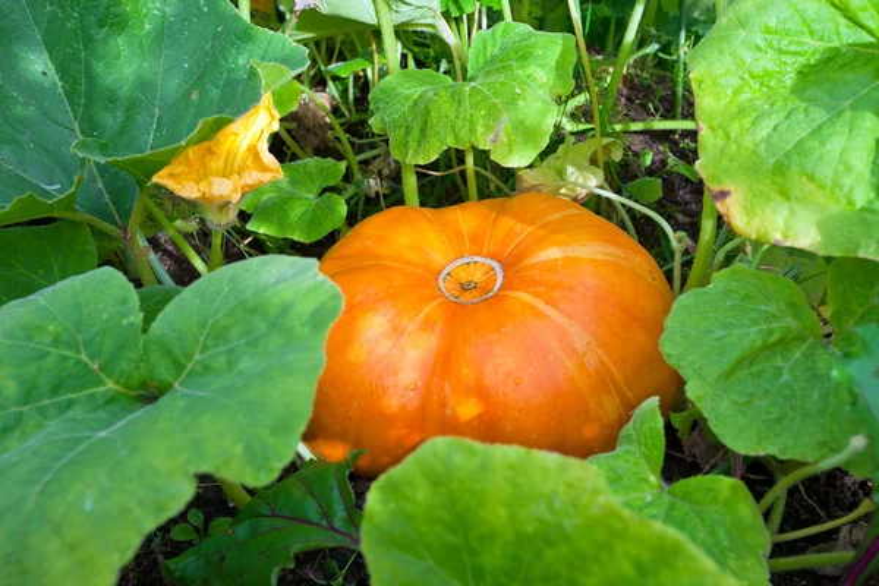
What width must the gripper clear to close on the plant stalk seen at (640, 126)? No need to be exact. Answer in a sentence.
The physical width of the plant stalk seen at (640, 126) comes out to 0.01 metres.
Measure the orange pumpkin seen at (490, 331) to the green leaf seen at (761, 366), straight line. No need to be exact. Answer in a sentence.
The distance from the orange pumpkin seen at (490, 331) to the green leaf seen at (761, 366) is 0.23 metres.
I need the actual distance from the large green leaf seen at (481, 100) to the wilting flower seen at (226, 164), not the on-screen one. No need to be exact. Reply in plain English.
Straight-line distance, the large green leaf seen at (481, 100) to the wilting flower seen at (226, 164): 0.24 metres.
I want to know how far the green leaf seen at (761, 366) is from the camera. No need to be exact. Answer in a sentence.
The distance from the camera to the green leaf seen at (761, 366) comes out to 0.93 metres.
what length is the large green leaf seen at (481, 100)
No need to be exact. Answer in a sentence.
The length of the large green leaf seen at (481, 100) is about 0.18 metres.
